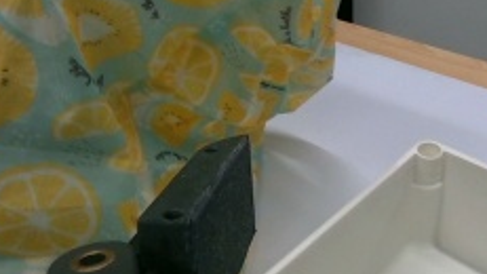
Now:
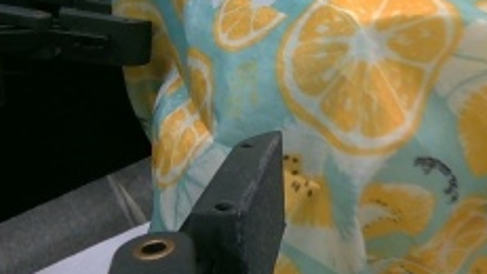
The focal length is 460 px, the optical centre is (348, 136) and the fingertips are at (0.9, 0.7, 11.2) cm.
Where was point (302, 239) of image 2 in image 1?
[28, 26]
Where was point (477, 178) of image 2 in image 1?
[176, 5]
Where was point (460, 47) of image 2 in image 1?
out of view
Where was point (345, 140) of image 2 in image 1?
out of view
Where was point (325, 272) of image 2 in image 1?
[49, 51]
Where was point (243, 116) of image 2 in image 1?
out of view
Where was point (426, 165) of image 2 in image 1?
out of view
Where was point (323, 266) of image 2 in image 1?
[47, 46]
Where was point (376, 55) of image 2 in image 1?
out of view
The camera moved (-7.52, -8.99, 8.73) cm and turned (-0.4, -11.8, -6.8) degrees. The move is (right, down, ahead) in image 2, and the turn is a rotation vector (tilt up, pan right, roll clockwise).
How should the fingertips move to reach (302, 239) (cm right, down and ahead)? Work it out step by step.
Same point in image 1: (28, 26)
Lens distortion: small
Without the rotation = (28, 26) rotated by (0.4, 11.8, 6.8) degrees = (165, 6)
Disparity in y = 6 - 239 = -233 px
Pixels from centre = 6 - 136 = -130 px
Depth = (focal length × move down - pixels from centre × move ahead) / disparity = (460 × (-8.99) - (-130) × 8.73) / (-233) = (-4135.4 - (-1134.9)) / (-233) = -3000.5 / (-233) = 12.9 cm
Right of the camera = (x - centre x) × depth / focal length = (302 - 348) × 12.9 / 460 = -1.3 cm
Down from the camera = (y - centre y) × depth / focal length = (239 - 136) × 12.9 / 460 = 2.9 cm
From the fingertips = (right, down, depth) - fingertips = (-1.3, 2.9, 12.9) - (0.9, 0.7, 11.2) = (-2.2, 2.2, 1.7) cm
Is that point where the fingertips would close? no
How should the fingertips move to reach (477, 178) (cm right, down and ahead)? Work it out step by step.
Same point in image 1: (176, 5)
Lens distortion: small
Without the rotation = (176, 5) rotated by (0.4, 11.8, 6.8) degrees = (293, -5)
Disparity in x = 293 - 477 = -184 px
Pixels from centre = 293 - 348 = -55 px
Depth = (focal length × move right - pixels from centre × move ahead) / disparity = (460 × (-7.52) - (-55) × 8.73) / (-184) = (-3459.2 - (-480.15)) / (-184) = -2979.05 / (-184) = 16.2 cm
Right of the camera = (x - centre x) × depth / focal length = (477 - 348) × 16.2 / 460 = 4.5 cm
Down from the camera = (y - centre y) × depth / focal length = (178 - 136) × 16.2 / 460 = 1.5 cm
From the fingertips = (right, down, depth) - fingertips = (4.5, 1.5, 16.2) - (0.9, 0.7, 11.2) = (3.6, 0.8, 5.0) cm
Is that point where the fingertips would close? no
